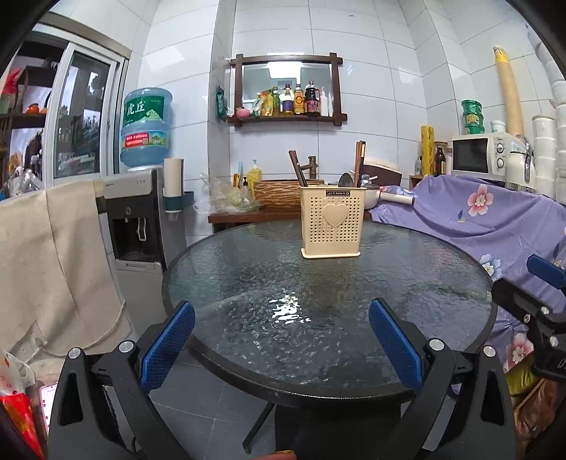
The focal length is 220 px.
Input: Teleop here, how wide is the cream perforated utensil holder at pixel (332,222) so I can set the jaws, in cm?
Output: Best guess: 13.6 centimetres.
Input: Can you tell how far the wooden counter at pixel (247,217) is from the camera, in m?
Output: Roughly 1.021 metres.
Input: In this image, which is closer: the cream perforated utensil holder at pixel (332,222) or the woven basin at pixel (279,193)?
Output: The cream perforated utensil holder is closest.
